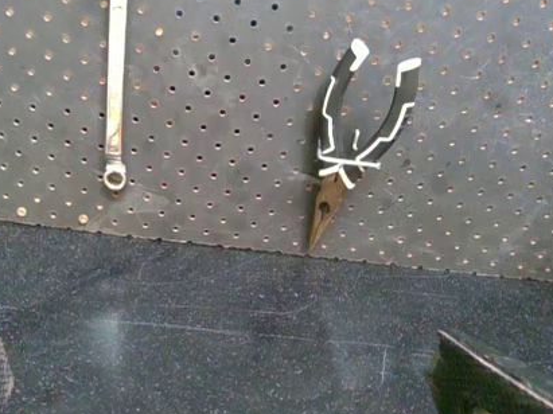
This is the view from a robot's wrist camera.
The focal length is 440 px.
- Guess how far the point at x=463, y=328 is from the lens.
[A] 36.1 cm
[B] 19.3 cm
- A
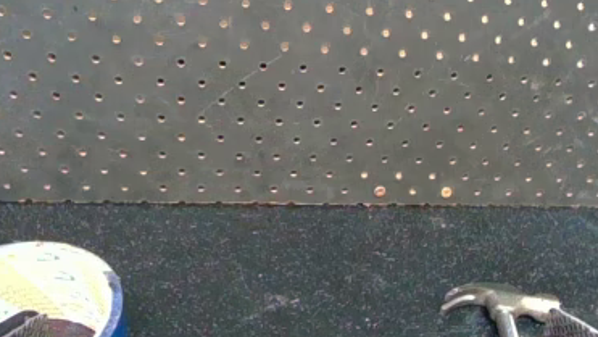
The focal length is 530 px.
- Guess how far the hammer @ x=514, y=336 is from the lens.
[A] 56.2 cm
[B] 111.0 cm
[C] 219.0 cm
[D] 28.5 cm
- D
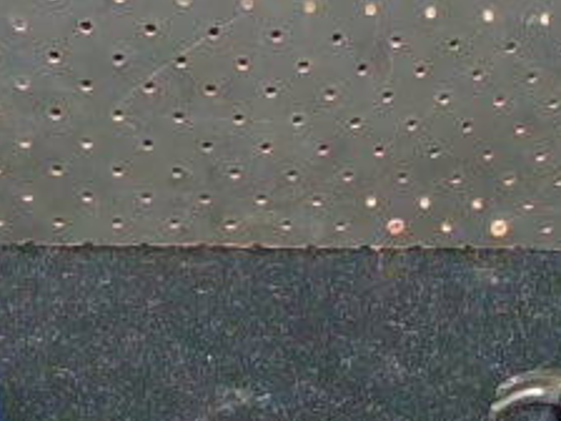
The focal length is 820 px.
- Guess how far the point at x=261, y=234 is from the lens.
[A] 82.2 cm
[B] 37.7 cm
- B
